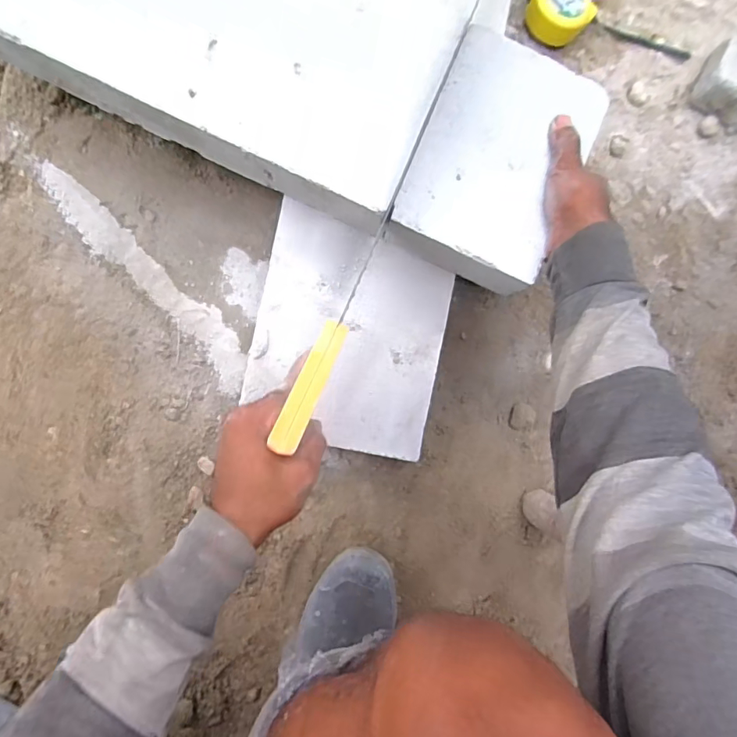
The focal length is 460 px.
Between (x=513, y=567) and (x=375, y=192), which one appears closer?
(x=375, y=192)

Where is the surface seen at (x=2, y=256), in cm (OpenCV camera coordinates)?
(-42.6, -13.1, 54.1)

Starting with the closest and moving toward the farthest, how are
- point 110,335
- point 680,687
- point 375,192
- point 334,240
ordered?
point 680,687, point 375,192, point 334,240, point 110,335

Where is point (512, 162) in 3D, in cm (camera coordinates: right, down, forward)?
(13.4, -19.2, 43.2)

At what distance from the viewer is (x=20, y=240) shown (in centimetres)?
54.2

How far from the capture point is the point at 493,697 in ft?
0.543

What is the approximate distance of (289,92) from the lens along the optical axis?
1.378 ft

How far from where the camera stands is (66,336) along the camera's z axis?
548 millimetres

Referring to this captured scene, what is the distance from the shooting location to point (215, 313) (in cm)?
56.5

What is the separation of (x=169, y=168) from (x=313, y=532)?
46.8 cm

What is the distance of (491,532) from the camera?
562 millimetres

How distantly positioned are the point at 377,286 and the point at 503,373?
0.216 m

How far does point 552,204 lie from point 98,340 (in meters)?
0.517

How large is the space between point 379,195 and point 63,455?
0.458m

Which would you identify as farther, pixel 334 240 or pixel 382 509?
pixel 382 509

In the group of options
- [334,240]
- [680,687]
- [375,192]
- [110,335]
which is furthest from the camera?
[110,335]

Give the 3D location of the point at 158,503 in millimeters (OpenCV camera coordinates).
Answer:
(-240, 155, 530)

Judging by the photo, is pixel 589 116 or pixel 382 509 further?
pixel 382 509

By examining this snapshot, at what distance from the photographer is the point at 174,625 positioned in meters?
0.284

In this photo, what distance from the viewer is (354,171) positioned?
426 mm

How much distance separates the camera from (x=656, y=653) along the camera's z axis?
201 millimetres

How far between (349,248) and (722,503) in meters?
0.377

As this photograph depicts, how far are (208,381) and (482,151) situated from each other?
394mm
